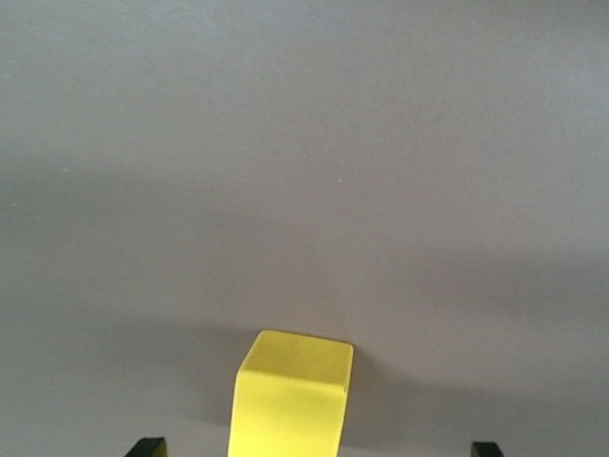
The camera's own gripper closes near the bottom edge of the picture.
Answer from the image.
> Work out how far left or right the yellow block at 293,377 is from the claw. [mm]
17 mm left.
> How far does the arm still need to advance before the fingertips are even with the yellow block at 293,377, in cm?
Around 6.6 cm.
